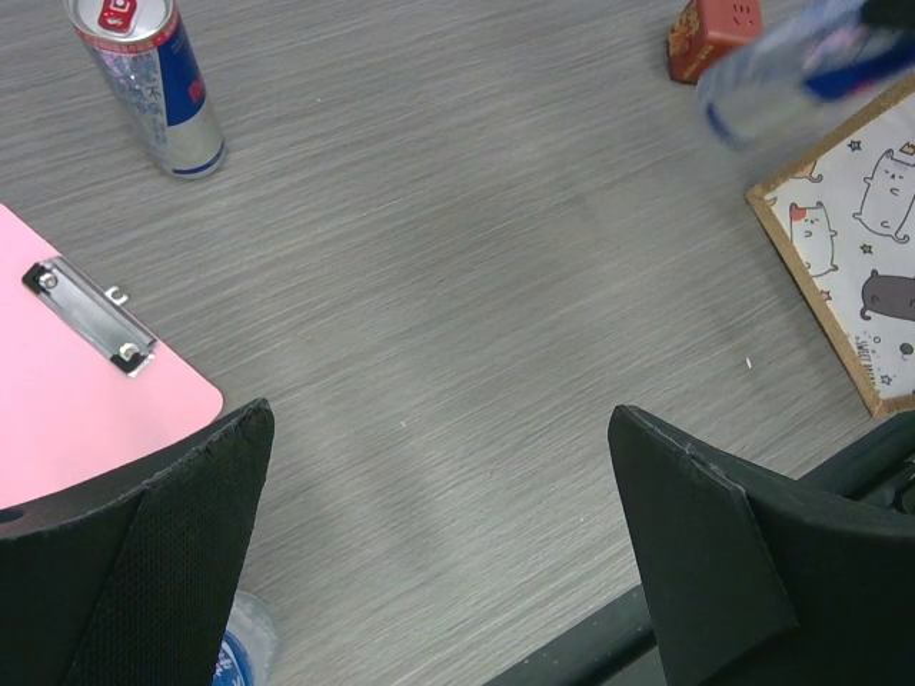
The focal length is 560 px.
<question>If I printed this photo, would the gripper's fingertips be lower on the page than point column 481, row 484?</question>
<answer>No.</answer>
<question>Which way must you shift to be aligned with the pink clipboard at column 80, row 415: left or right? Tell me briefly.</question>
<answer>Left, I think.</answer>
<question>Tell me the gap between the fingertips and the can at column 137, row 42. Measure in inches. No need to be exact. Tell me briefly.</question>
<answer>11 inches in a straight line.</answer>
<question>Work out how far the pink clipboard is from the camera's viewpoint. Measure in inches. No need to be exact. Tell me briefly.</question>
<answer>Close to 14 inches.</answer>
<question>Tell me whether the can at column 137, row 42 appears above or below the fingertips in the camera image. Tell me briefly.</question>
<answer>The can at column 137, row 42 appears above the fingertips in the camera image.</answer>
